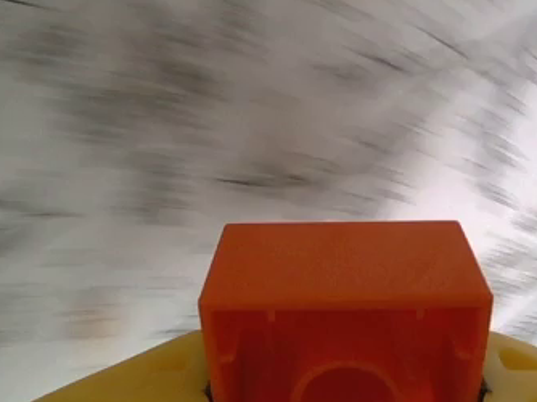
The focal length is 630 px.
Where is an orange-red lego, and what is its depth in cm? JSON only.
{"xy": [346, 328], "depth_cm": 6.7}
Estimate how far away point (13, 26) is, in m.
0.136
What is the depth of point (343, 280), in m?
0.068
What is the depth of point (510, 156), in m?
0.141
